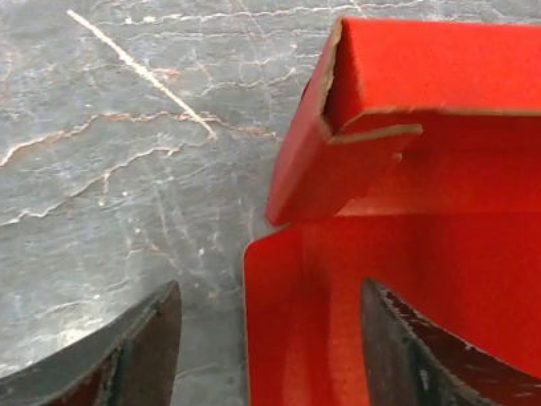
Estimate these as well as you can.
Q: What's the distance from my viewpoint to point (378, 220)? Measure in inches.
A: 6.8 inches
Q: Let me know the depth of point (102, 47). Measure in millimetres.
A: 187 millimetres
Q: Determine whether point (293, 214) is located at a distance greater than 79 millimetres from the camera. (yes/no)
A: yes
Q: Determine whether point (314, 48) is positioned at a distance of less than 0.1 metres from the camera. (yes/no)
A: no
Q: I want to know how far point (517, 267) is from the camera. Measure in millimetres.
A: 172 millimetres
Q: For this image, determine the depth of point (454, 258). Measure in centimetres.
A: 17.1 centimetres
